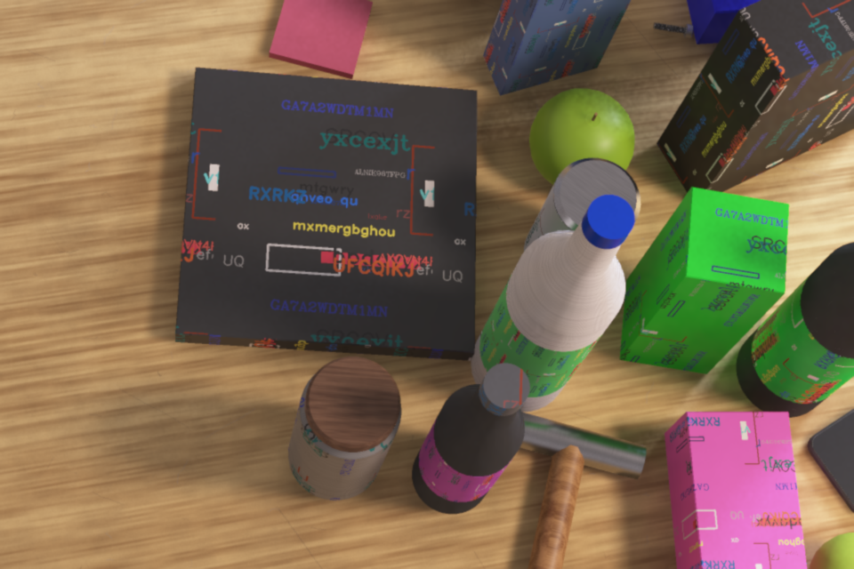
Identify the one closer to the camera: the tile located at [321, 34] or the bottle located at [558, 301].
the bottle

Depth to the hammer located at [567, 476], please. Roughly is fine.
1.3 metres

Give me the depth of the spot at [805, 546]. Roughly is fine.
1.3 metres

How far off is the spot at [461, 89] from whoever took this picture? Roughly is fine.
1.4 metres

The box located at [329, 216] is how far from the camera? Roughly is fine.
1.3 metres

